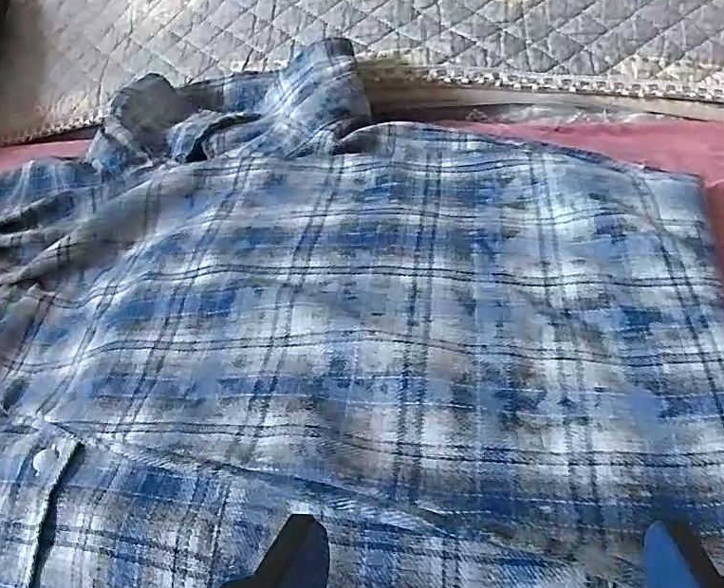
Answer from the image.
Tell me the distance from the viewpoint to the buttoned chest pocket seen at <43, 464>. Measure in centimeters. Roughly is fine.
21
distance camera the spot at pixel <181, 396>
Measure in centimeters. Roughly is fine.
22
Is the gap between the camera and the spot at pixel <641, 296> smaller than 10 centimetres? Write 1 for yes and 0 for no.
0
Which is closer to the camera if you compare the spot at pixel <213, 24> and the spot at pixel <645, 247>?
spot at pixel <645, 247>
What's the depth of the spot at pixel <25, 552> in this frame? Measure in centimeters. Roughly is fine.
18
